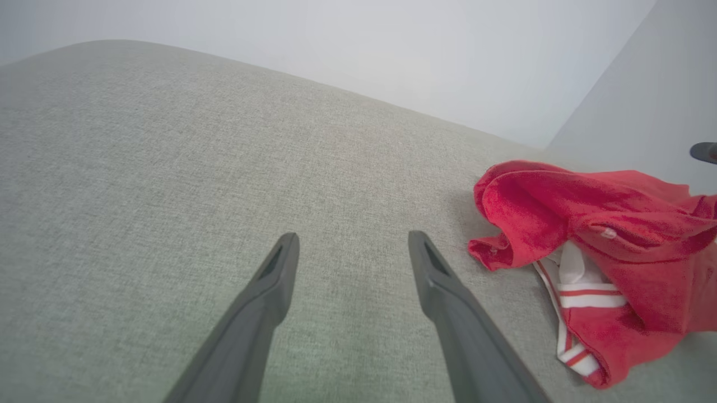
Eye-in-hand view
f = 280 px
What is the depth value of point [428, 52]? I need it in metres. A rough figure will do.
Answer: 0.55 m
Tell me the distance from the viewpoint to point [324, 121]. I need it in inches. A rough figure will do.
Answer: 12 in
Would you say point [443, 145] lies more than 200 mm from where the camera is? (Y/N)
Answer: Y
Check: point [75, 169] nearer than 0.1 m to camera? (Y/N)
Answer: N
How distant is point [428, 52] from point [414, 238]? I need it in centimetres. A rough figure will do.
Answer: 55 cm
